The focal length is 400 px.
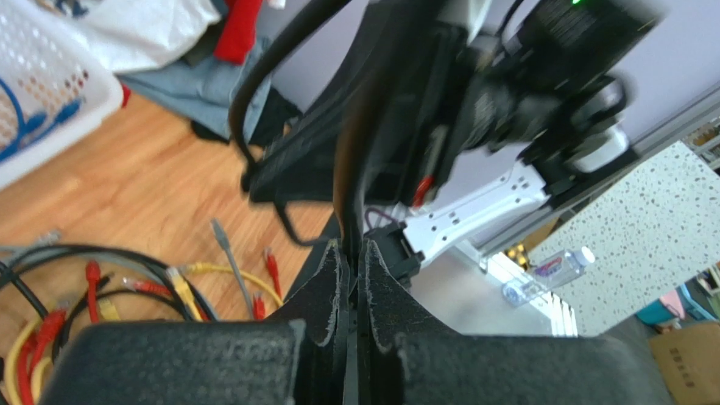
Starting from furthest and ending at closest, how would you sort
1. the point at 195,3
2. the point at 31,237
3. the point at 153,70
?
the point at 153,70 → the point at 195,3 → the point at 31,237

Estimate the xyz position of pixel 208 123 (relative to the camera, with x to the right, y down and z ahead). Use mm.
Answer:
(-237, -123, 612)

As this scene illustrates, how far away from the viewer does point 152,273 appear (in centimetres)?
45.6

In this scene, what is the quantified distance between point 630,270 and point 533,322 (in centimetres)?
179.3

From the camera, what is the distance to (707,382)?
2.406 metres

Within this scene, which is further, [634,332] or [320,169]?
[634,332]

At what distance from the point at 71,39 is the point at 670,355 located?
137.88 inches

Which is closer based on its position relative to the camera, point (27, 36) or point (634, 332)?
point (27, 36)

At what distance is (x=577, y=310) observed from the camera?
7.886 feet

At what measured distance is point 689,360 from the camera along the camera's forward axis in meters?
2.547

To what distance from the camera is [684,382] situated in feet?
8.230

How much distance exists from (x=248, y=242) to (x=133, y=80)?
304 mm

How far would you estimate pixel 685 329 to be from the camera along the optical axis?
2674 millimetres

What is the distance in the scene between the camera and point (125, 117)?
56.1 centimetres

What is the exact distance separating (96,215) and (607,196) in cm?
227.9

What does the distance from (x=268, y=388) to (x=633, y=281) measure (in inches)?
107.31

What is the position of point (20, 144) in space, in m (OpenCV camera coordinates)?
(-0.388, -0.066, 0.443)

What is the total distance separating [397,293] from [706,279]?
4.385m

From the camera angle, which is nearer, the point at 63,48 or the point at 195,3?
the point at 63,48

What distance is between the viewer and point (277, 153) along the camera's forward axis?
0.629 feet

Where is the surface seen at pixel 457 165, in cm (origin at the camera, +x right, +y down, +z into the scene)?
(19.6, -7.4, 80.0)

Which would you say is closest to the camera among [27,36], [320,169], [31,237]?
[320,169]

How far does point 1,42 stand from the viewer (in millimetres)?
452
